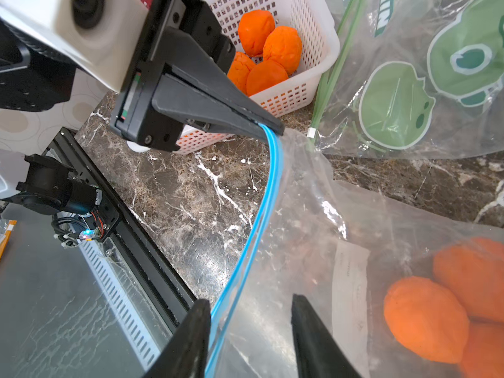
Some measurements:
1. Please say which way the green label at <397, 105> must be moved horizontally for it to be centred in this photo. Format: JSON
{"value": "left"}
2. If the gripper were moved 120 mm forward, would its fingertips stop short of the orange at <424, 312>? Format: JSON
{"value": false}
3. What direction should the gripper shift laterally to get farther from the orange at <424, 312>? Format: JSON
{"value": "left"}
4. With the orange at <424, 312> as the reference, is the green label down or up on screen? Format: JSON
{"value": "up"}
